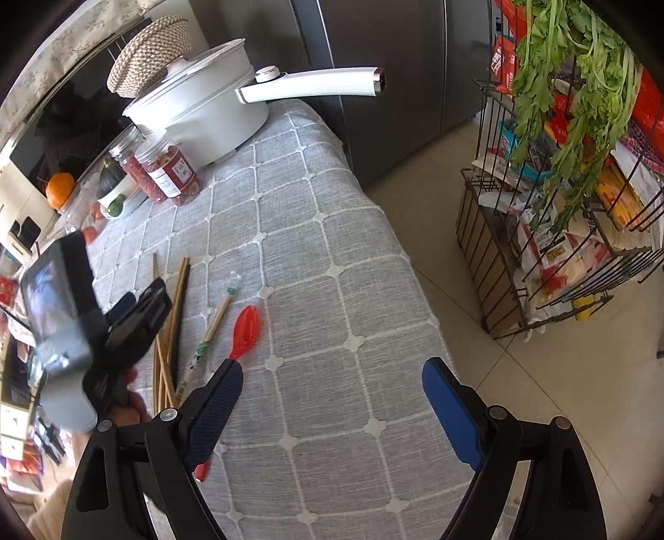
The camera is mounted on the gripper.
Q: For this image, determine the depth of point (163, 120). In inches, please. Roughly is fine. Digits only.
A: 9
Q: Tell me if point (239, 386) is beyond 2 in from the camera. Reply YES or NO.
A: YES
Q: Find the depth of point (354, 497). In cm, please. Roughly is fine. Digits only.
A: 15
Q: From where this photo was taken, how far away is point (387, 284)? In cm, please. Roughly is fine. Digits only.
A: 22
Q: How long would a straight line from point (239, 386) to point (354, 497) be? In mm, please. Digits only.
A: 135
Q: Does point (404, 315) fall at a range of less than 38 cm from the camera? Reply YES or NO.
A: YES
